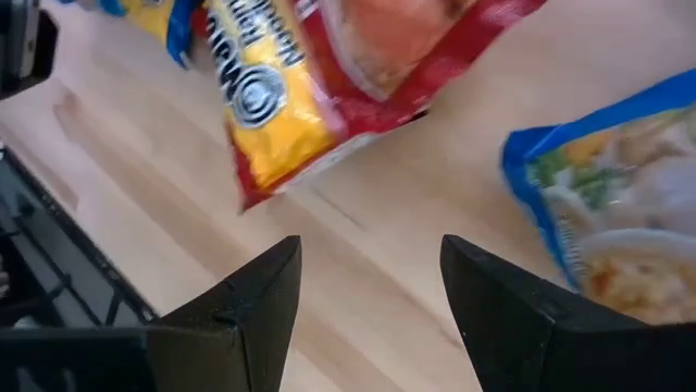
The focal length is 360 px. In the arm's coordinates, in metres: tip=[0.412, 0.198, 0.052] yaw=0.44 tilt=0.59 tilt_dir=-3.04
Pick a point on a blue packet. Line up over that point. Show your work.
Blue packet: at (600, 169)
Spot straight below the gripper: (433, 220)
Offset right in the image ≈ 0.056 m
Offset up in the image ≈ 0.027 m
Image right, in the arm's axes = (cos(yaw), sin(yaw)) = (cos(0.44), sin(0.44)) = (0.905, 0.426)
Image up, in the arm's axes = (-sin(yaw), cos(yaw)) = (-0.426, 0.905)
Move = offset right × image right + offset up × image up = 0.056 × (0.905, 0.426) + 0.027 × (-0.426, 0.905) = (0.039, 0.048) m
Goal = tip + move = (0.412, 0.198) + (0.039, 0.048) = (0.451, 0.246) m
Distance to move = √(0.039² + 0.048²) = 0.062 m
Lined up before moving (within 0.02 m)? 0.062 ≥ 0.02, so no
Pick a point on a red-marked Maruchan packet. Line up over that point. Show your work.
Red-marked Maruchan packet: at (334, 65)
Spot straight below the gripper: (433, 220)
Offset right in the image ≈ -0.029 m
Offset up in the image ≈ 0.061 m
Image right, in the arm's axes = (cos(yaw), sin(yaw)) = (cos(0.44), sin(0.44)) = (0.905, 0.426)
Image up, in the arm's axes = (-sin(yaw), cos(yaw)) = (-0.426, 0.905)
Move = offset right × image right + offset up × image up = -0.029 × (0.905, 0.426) + 0.061 × (-0.426, 0.905) = (-0.052, 0.043) m
Goal = tip + move = (0.412, 0.198) + (-0.052, 0.043) = (0.360, 0.241) m
Distance to move = √((-0.052)² + 0.043²) = 0.067 m
Lined up before moving (within 0.02 m)? 0.067 ≥ 0.02, so no
